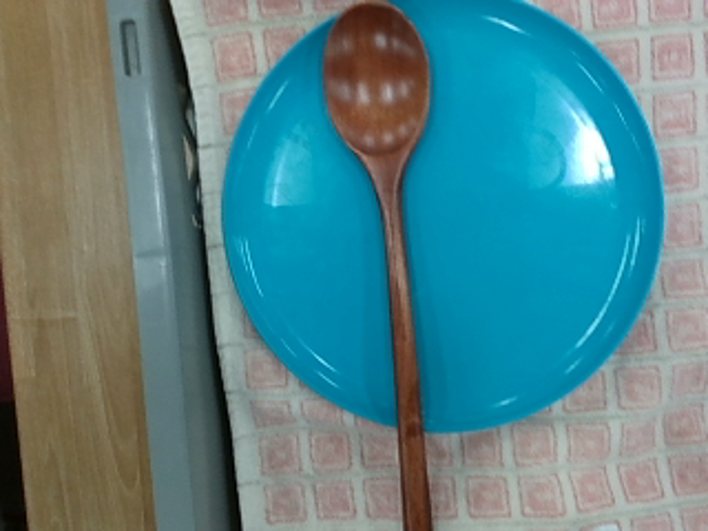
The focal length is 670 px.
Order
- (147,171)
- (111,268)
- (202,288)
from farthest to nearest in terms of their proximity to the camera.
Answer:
(111,268), (202,288), (147,171)

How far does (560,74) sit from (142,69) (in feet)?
0.53

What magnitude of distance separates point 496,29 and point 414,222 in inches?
3.26

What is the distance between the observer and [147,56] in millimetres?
260

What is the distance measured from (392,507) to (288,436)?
2.13 inches

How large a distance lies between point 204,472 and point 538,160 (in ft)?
0.61

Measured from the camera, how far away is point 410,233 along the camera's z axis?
281 millimetres

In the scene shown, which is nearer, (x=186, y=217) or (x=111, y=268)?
(x=186, y=217)

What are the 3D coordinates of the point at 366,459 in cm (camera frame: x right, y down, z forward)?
(0.0, 8.5, 29.5)

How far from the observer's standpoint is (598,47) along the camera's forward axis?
27.4cm

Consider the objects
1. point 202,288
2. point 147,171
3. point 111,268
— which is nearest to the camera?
point 147,171

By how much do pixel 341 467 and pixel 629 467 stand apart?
122mm

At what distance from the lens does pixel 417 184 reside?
27.9 centimetres

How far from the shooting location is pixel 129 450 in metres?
0.38

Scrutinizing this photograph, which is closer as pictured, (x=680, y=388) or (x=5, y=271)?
(x=680, y=388)

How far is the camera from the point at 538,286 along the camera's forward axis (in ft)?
0.92

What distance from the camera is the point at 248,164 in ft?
0.92

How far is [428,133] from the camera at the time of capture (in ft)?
0.91

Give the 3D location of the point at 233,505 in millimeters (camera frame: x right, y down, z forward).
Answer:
(-60, 110, 309)

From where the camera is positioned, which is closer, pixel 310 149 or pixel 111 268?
pixel 310 149

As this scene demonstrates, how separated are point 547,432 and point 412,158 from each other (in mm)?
128

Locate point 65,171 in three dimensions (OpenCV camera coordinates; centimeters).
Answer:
(-16.6, -5.1, 37.7)

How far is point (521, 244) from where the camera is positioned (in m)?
0.28
